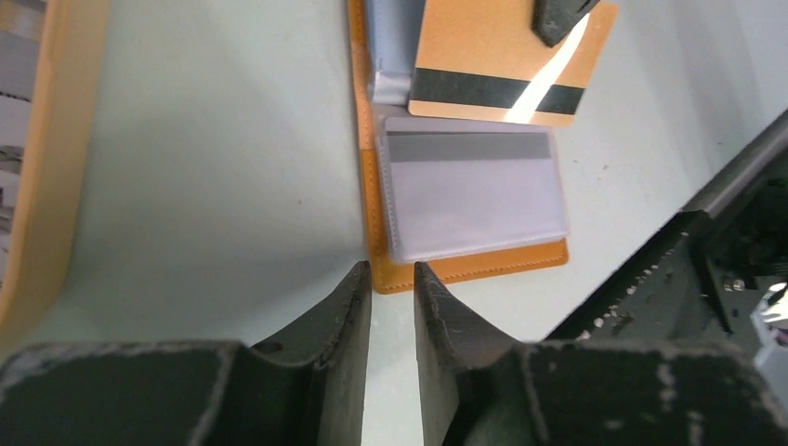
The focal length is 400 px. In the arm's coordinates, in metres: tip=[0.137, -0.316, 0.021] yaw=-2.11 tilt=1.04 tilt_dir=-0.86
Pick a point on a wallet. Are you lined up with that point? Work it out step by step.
Wallet: pixel (510, 260)
Going straight down, the gripper lands at: (378, 271)
Gap right in the picture: about 0.068 m
Gap up in the picture: about 0.003 m
Picture right, in the arm's axes = (cos(yaw), sin(yaw)) = (cos(-2.11), sin(-2.11)) = (-0.513, -0.858)
Picture up, in the arm's axes = (-sin(yaw), cos(yaw)) = (0.858, -0.513)
Move = gap right * picture right + gap up * picture up = 0.068 * (-0.513, -0.858) + 0.003 * (0.858, -0.513) = (-0.032, -0.060) m
New position = tip + move = (0.137, -0.316) + (-0.032, -0.060) = (0.105, -0.376) m
Length of the move = sqrt((-0.032)^2 + (-0.060)^2) = 0.068 m
Lined up (within 0.02 m)? 0.068 >= 0.02, so no
